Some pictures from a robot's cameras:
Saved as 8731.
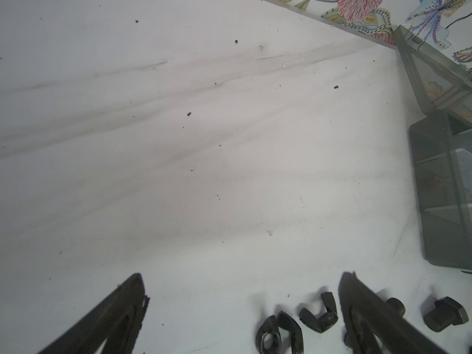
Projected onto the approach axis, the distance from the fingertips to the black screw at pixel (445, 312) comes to 6.6 cm.
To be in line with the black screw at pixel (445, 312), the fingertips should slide 22.3 cm to the right.
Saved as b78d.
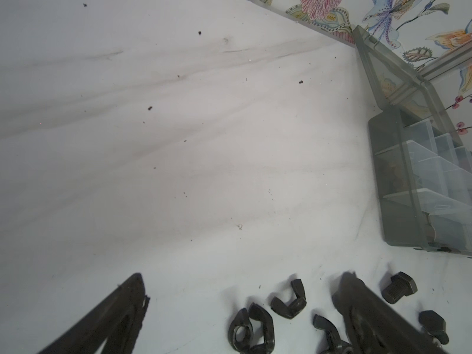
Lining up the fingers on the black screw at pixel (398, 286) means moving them 19.1 cm to the right and 13.8 cm down.
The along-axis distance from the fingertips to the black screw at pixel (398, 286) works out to 9.5 cm.
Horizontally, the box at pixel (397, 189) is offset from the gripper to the right.
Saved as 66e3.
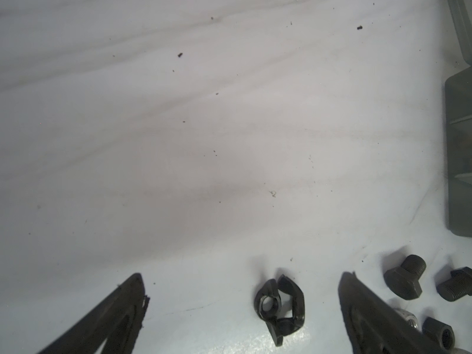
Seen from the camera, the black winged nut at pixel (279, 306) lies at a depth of 14.7 cm.
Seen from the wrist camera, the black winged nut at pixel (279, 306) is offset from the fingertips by 2.7 cm to the right.
